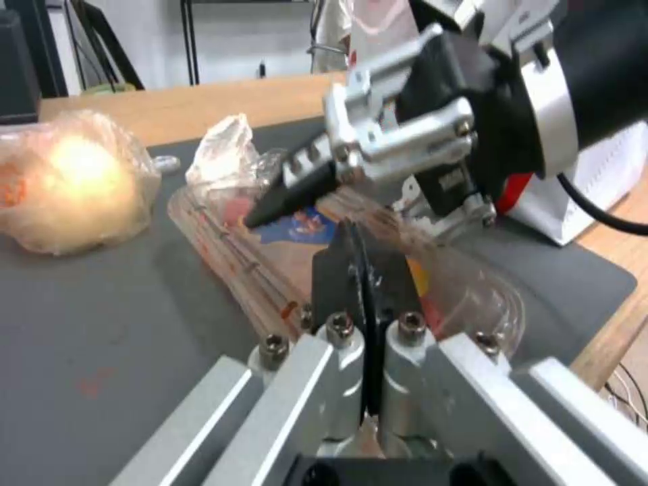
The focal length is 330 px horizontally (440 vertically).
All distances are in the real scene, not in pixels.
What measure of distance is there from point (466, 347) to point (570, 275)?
230 mm

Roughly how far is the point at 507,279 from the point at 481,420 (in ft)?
0.659

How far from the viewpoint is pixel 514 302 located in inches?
8.70

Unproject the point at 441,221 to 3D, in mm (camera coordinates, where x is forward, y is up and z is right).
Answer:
(190, 10, 68)

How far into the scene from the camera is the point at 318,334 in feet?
0.306

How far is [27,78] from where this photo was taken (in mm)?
432

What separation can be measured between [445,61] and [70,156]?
0.237m

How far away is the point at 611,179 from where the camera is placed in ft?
0.925

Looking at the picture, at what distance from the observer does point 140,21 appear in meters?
2.277

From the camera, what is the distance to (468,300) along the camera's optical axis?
23.3 centimetres

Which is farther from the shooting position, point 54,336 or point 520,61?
point 54,336

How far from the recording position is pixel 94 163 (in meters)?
0.225

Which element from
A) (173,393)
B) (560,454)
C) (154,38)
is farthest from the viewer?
(154,38)

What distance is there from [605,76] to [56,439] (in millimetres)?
244

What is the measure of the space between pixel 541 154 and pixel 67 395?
22.9cm

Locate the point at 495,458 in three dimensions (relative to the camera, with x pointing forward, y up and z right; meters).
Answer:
(0.064, -0.032, 0.034)

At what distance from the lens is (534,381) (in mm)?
74

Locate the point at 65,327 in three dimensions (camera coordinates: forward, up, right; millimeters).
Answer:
(187, -36, -149)

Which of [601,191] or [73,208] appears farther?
[601,191]

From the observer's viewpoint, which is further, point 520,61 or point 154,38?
point 154,38

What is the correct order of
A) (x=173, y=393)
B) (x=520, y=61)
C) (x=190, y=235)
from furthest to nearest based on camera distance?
(x=190, y=235) > (x=173, y=393) > (x=520, y=61)

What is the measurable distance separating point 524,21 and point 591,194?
0.682ft

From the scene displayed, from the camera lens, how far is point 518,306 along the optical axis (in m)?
0.219
